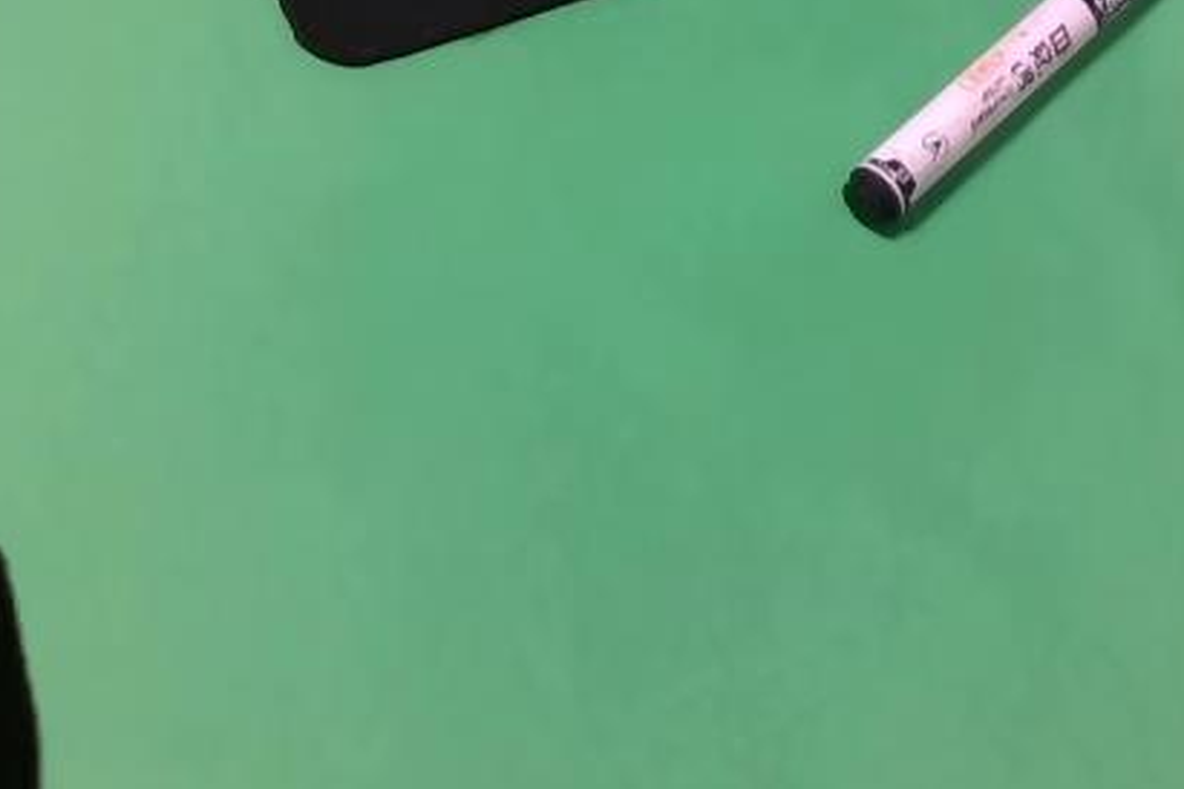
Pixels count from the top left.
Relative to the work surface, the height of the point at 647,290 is 0 millimetres.
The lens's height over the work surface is 354 millimetres.
